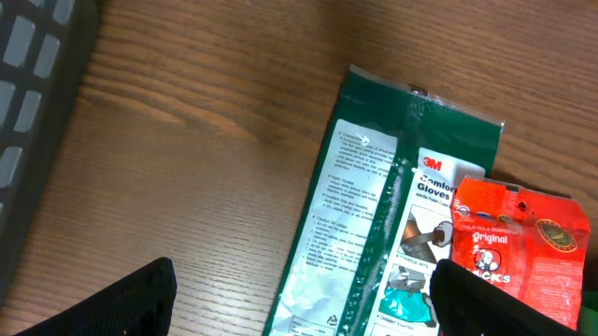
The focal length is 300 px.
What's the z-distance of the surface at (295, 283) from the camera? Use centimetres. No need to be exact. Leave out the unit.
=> 24
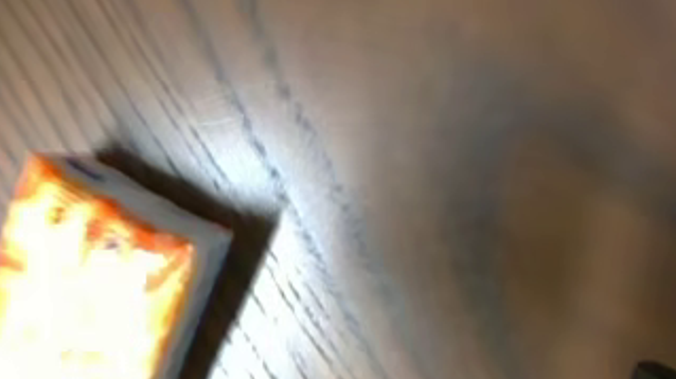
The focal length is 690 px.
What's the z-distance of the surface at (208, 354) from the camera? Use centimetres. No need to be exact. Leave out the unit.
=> 18
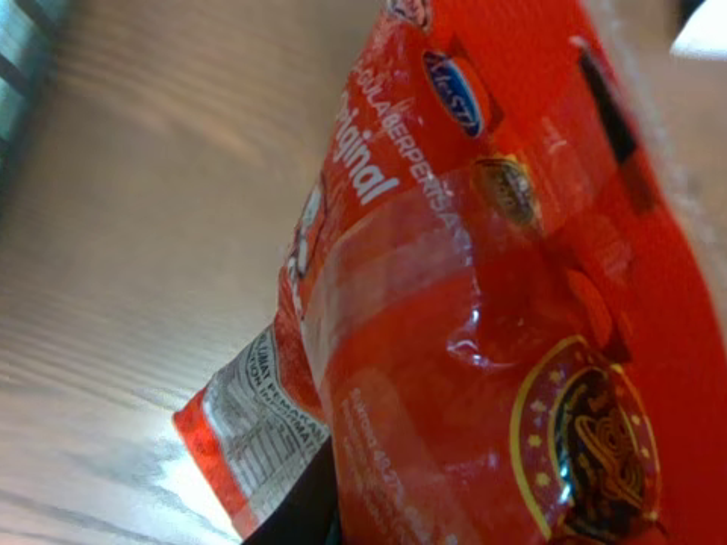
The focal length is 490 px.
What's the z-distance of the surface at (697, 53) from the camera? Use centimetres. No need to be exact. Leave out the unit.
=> 38
